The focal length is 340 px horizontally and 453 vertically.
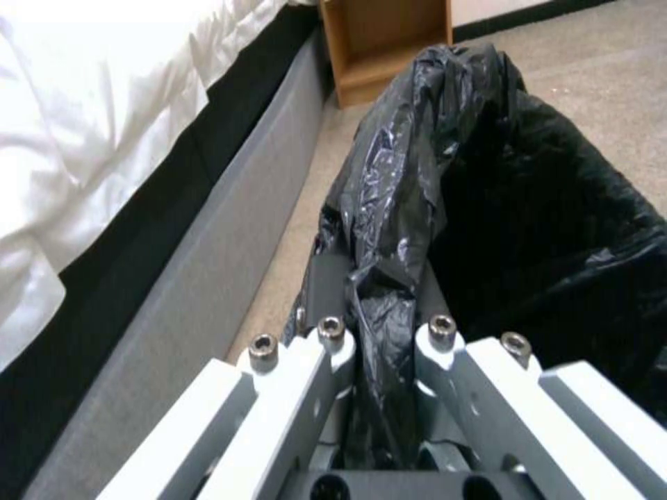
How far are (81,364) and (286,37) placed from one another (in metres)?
0.876

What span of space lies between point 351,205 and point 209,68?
55.5 centimetres

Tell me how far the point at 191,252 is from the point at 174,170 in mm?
103

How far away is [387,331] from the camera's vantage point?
9.2cm

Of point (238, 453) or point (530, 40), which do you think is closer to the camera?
point (238, 453)

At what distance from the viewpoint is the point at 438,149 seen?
131mm

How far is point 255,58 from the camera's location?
32.44 inches

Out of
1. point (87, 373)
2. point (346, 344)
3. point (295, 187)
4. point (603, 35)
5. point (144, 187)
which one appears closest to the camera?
point (346, 344)

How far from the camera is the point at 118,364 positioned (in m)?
0.422

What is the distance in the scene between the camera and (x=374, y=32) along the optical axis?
1388 millimetres

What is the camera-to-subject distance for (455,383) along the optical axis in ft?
0.271

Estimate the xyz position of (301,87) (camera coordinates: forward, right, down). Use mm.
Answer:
(1014, -95, -363)

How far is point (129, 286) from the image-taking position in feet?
1.484

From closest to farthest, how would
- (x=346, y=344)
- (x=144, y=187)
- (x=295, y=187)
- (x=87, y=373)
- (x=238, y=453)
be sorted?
(x=238, y=453) → (x=346, y=344) → (x=87, y=373) → (x=144, y=187) → (x=295, y=187)

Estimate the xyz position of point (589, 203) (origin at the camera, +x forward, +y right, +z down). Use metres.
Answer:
(0.179, 0.136, -0.018)

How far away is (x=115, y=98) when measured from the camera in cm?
39.0

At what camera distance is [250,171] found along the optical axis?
2.358 feet

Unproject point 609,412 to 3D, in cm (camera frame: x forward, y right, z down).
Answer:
(6.6, 5.4, 2.4)

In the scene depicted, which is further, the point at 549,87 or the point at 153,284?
the point at 549,87

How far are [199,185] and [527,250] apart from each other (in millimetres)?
551

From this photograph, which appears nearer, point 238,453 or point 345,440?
point 238,453

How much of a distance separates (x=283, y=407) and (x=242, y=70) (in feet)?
2.595

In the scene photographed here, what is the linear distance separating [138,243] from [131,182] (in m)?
0.072
